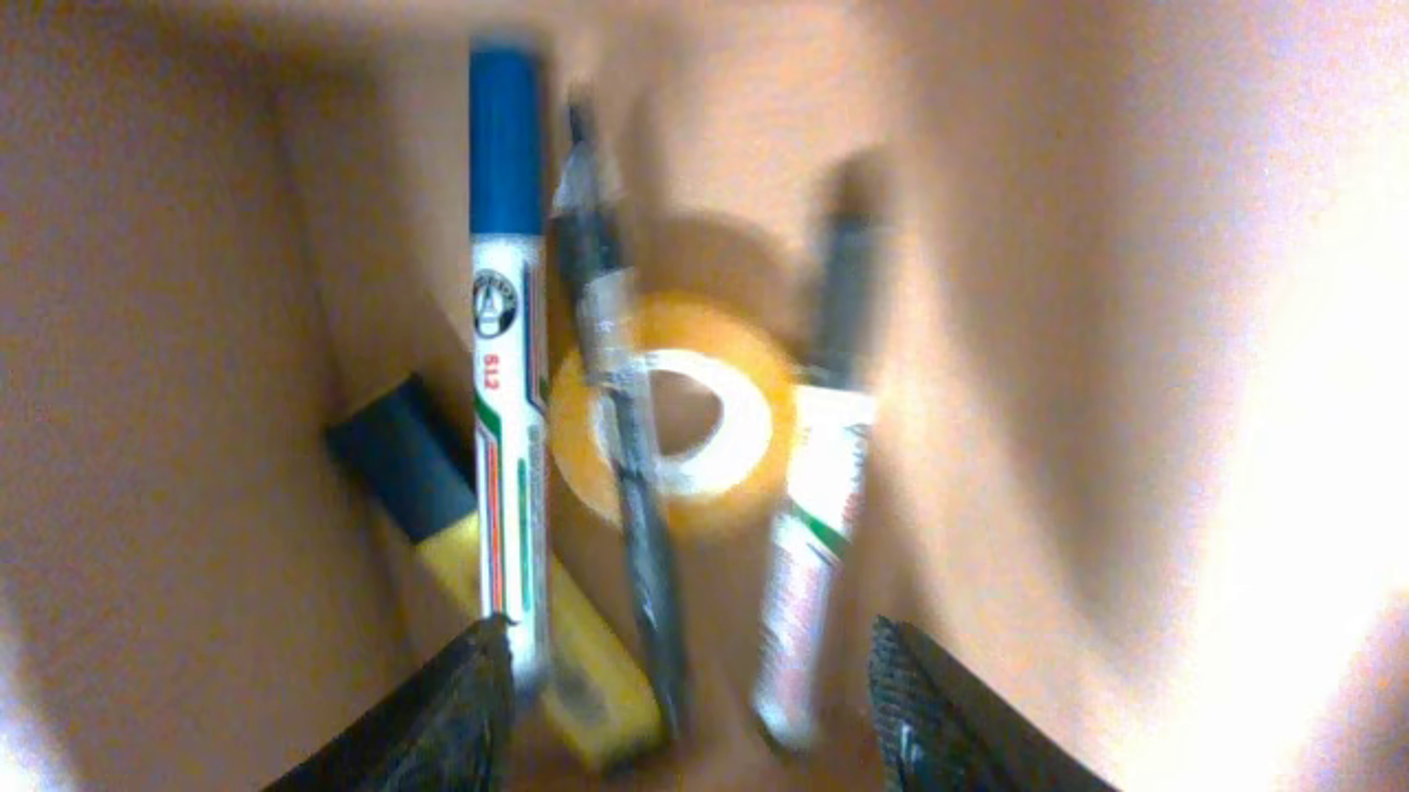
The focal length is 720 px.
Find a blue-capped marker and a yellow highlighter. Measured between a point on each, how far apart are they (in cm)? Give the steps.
Blue-capped marker: at (507, 67), depth: about 14.4 cm
Yellow highlighter: at (392, 443), depth: about 15.5 cm
Difference in the image plane: about 8.2 cm
Depth difference = 15.5 - 14.4 = 1.1 cm
Straight-line distance = sqrt(difference in the image plane^2 + depth difference^2) = sqrt(8.2^2 + 1.1^2) = 8.3 cm
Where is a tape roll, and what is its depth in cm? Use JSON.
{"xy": [721, 476], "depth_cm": 16.9}
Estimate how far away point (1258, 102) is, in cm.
16.5
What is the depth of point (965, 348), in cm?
17.6
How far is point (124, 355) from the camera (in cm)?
10.4
